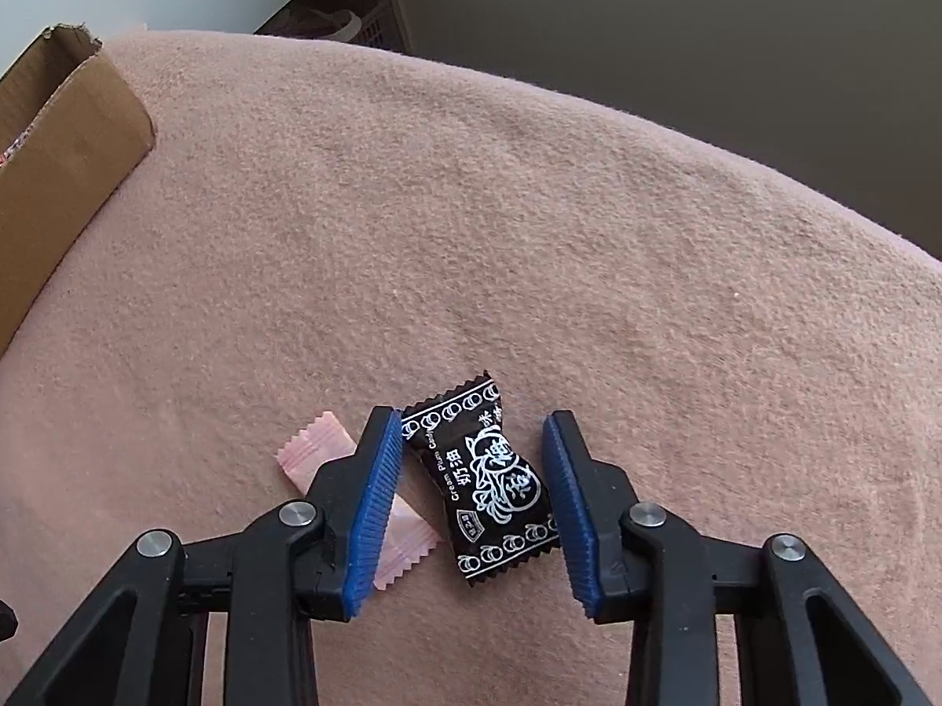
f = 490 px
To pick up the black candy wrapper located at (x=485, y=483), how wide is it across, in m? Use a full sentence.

Side to side, the width of the black candy wrapper located at (x=485, y=483) is about 0.022 m.

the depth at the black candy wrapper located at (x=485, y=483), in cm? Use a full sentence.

The camera sees the black candy wrapper located at (x=485, y=483) at a depth of 11.1 cm.

